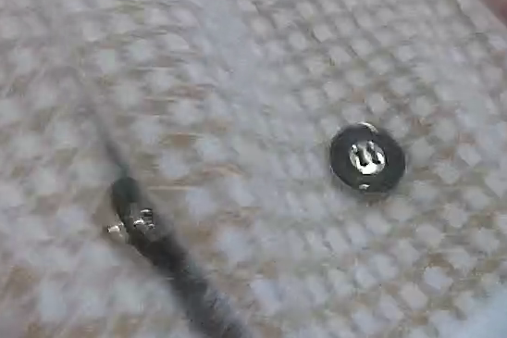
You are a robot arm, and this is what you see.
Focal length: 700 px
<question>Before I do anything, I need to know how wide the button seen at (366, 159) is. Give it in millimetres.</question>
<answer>From the image, the width of the button seen at (366, 159) is estimated at 26 mm.</answer>
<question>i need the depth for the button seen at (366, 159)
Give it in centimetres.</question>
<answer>Along the camera's viewing axis, the button seen at (366, 159) is 22.8 cm out.</answer>
